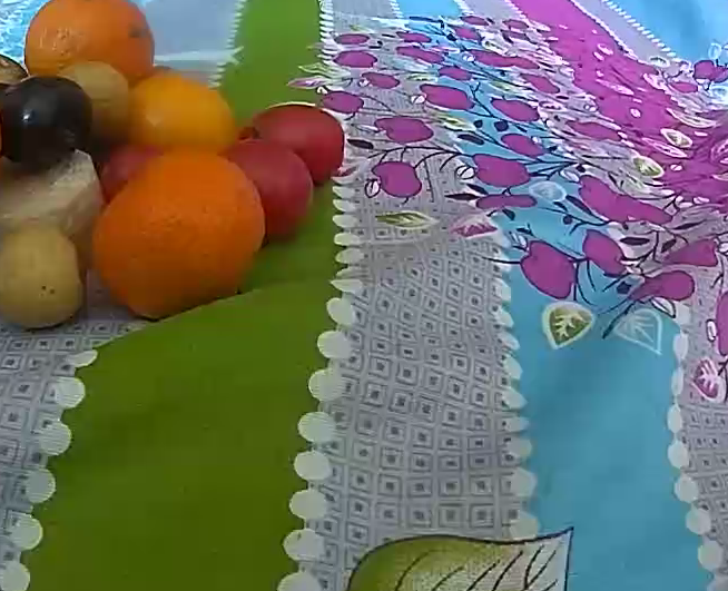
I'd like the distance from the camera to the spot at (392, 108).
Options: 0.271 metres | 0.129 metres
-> 0.271 metres
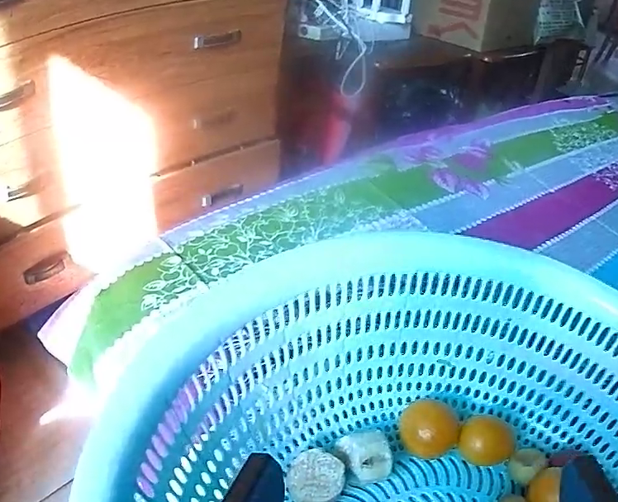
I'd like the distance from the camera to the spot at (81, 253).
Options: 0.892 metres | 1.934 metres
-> 0.892 metres
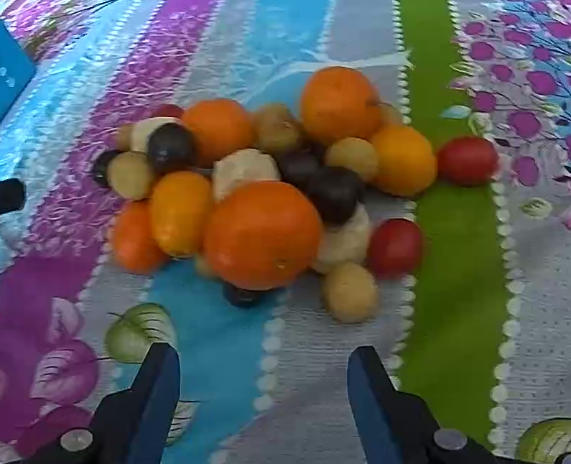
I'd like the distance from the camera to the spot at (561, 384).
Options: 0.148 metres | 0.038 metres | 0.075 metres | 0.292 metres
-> 0.148 metres
